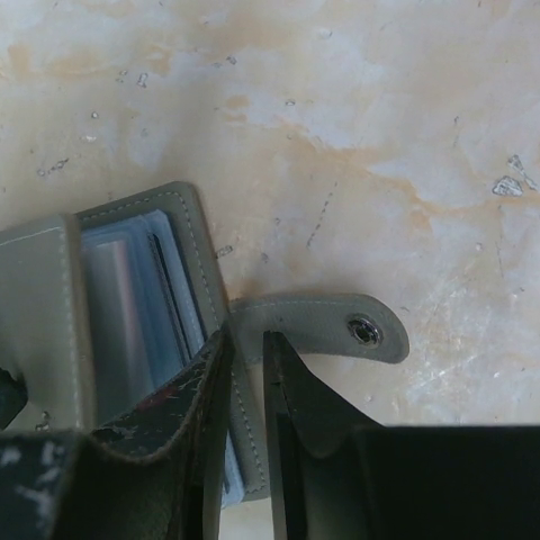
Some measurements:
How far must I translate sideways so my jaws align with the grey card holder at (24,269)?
left: 0.059 m
